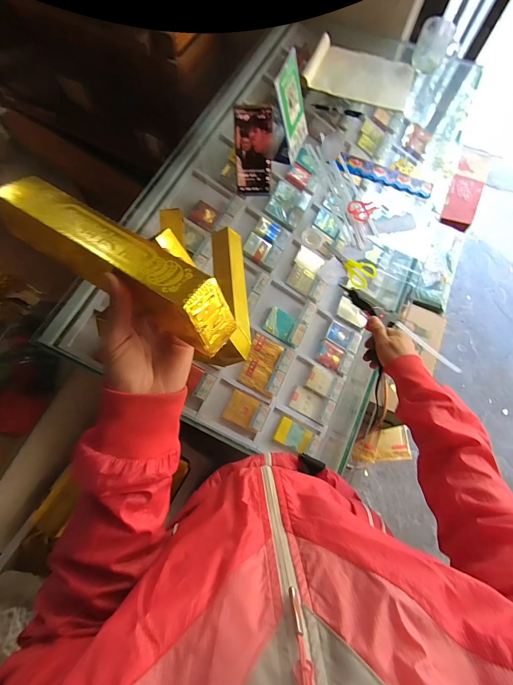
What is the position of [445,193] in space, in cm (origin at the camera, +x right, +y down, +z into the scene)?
(59.4, -46.7, 97.1)

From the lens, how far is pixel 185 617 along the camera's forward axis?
188 mm

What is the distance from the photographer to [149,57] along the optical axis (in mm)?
887

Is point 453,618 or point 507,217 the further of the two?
point 507,217

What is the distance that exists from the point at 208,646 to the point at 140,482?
0.407 feet

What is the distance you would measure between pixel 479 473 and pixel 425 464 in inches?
2.20

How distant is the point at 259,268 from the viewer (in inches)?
28.62

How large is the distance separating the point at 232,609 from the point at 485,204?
82.22 inches

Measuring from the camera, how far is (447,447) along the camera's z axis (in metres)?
0.372

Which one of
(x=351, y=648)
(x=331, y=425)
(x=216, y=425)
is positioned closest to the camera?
(x=351, y=648)

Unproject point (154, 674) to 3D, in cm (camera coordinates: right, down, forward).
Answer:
(-5.4, 17.6, 16.4)

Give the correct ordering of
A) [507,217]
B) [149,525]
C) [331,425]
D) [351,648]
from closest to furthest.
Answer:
[351,648]
[149,525]
[331,425]
[507,217]

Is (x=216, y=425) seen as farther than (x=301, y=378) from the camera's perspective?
No

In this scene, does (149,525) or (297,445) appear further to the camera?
(297,445)

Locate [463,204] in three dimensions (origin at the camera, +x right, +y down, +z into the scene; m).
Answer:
(0.637, -0.423, 0.951)

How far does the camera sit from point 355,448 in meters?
0.925

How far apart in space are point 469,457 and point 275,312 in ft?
1.564

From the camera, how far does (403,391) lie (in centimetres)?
44.1

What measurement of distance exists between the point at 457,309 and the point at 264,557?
1553mm

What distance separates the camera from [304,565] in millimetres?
215

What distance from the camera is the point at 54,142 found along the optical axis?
1495mm

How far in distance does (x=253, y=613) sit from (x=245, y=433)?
48.8 cm

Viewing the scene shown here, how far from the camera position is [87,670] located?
0.165 meters
